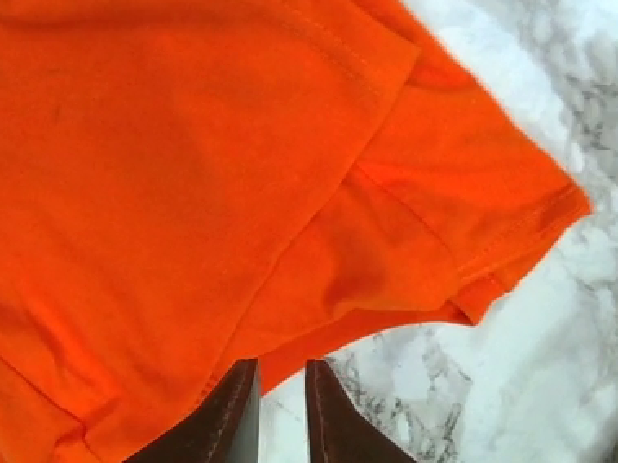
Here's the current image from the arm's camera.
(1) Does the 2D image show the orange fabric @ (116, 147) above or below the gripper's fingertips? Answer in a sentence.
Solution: The orange fabric @ (116, 147) appears above the gripper's fingertips in the 2D image.
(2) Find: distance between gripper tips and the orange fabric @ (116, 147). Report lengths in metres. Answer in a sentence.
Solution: The gap from the gripper tips to the orange fabric is around 0.105 m.
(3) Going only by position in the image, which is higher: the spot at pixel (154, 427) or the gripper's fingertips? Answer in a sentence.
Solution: The gripper's fingertips are higher in the image.
